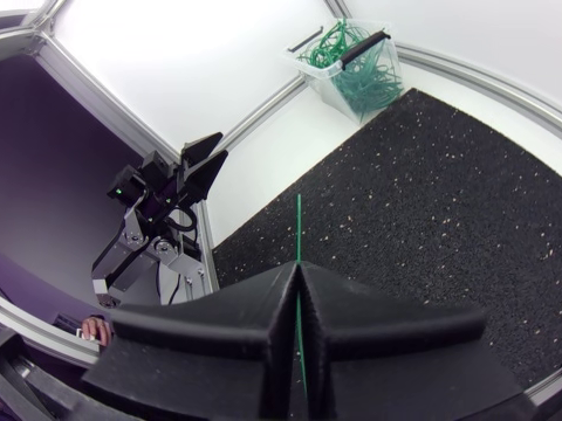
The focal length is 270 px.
How far does the surface at (98, 288) lie from the point of view of this shot (centimetres)? Just the number.
50.4

I'd like the distance from the camera to the surface at (254, 136). (Unit: centimetres) Just the number.
79.5

Along the viewing direction, how far away is the surface at (294, 197) (centimetres)? Just the number.
53.5

what is distance between the surface at (254, 136) and the surface at (294, 197)
(Unit: centimetres) Just the number.
34.7

